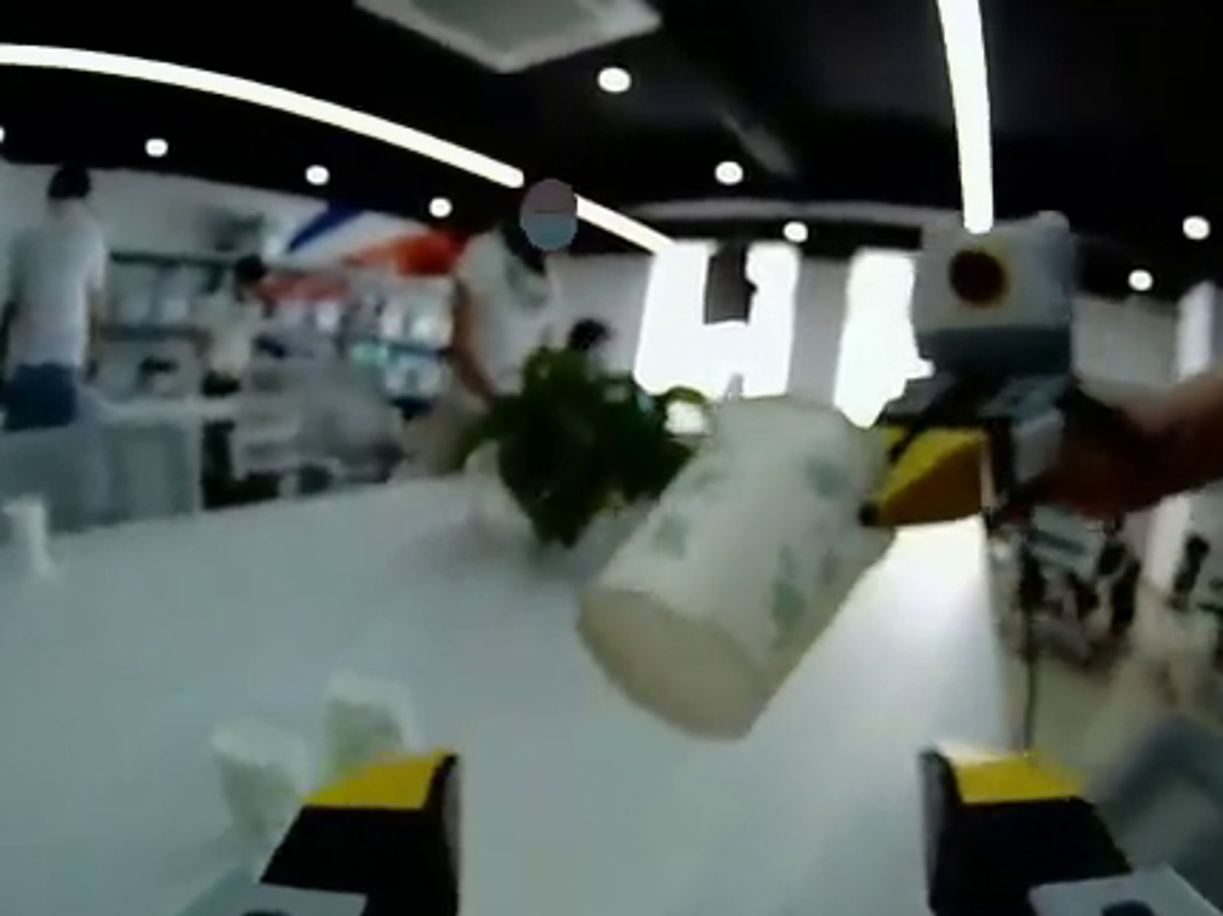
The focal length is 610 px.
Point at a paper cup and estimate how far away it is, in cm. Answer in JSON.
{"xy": [706, 610], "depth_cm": 14.0}
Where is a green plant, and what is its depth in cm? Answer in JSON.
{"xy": [587, 442], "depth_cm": 73.4}
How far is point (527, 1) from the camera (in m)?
1.659
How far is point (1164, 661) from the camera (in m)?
2.592
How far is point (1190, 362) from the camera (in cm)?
355.0
